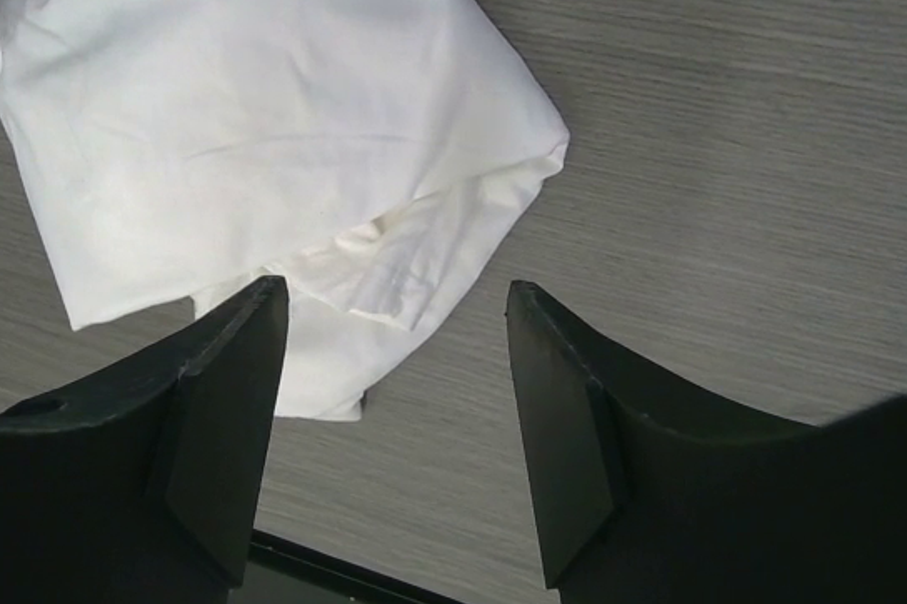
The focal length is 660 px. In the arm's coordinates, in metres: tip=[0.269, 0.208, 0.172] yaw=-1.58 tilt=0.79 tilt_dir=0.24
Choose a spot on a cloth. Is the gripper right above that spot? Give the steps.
Cloth: at (249, 82)
Where the gripper would land: (476, 219)
Offset right in the image ≈ -0.088 m
Offset up in the image ≈ 0.056 m
Image right, in the arm's axes = (cos(yaw), sin(yaw)) = (cos(-1.58), sin(-1.58)) = (-0.009, -1.000)
Image up, in the arm's axes = (-sin(yaw), cos(yaw)) = (1.000, -0.009)
Move = offset right · image right + offset up · image up = -0.088 · (-0.009, -1.000) + 0.056 · (1.000, -0.009) = (0.057, 0.087) m
Goal = tip + move = (0.269, 0.208) + (0.057, 0.087) = (0.326, 0.295) m
Distance to move = √(0.057² + 0.087²) = 0.104 m
Lined up (within 0.02 m)? 0.104 ≥ 0.02, so no
